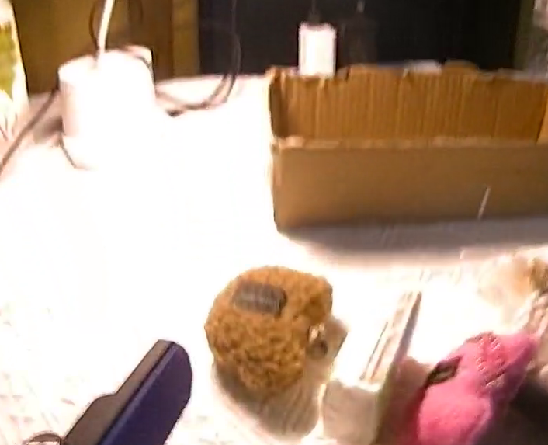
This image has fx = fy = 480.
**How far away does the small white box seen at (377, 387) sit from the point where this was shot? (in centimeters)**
16.6 centimetres

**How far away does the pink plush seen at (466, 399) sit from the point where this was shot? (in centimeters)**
16.1 centimetres

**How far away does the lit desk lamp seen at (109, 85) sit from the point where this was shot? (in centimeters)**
39.7 centimetres

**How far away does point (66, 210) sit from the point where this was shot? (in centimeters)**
34.2 centimetres

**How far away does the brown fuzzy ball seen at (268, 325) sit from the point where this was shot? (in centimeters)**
21.6 centimetres

